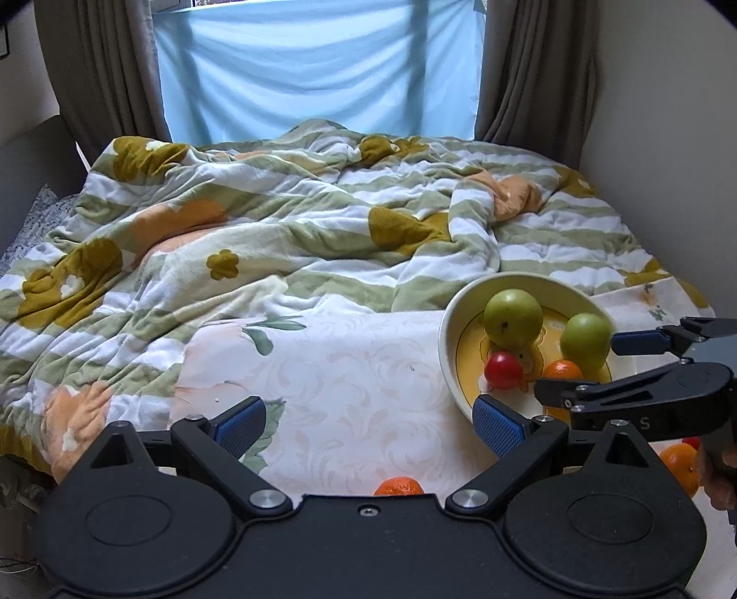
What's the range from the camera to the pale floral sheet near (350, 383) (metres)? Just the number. 0.281
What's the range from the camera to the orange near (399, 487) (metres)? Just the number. 0.199
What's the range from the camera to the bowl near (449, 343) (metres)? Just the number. 0.277
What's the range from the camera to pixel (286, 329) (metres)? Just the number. 0.321
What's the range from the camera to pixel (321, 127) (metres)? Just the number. 1.040
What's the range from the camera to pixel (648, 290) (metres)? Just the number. 0.356
